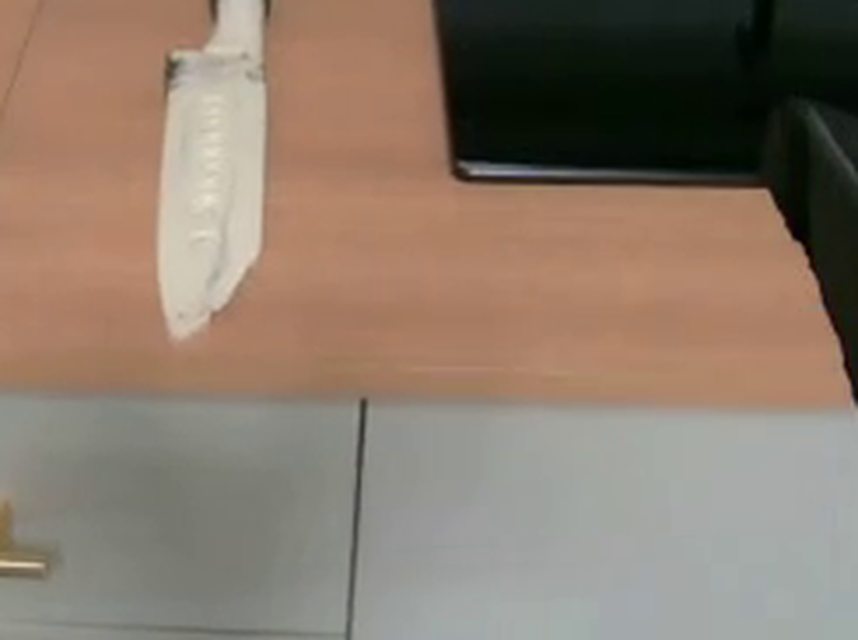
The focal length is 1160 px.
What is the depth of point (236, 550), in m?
0.479
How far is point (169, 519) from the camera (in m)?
0.459
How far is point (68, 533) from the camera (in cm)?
47.4
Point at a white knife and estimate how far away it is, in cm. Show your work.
Position in the image: (218, 120)
Endpoints: (167, 121), (265, 127)
Apparent size = sqrt((265 - 167)^2 + (127 - 121)^2) = 98 px
True size: about 4.0 cm
Distance = focal length * true size / apparent size = 1160 * 4.0 / 98 = 47.3 cm
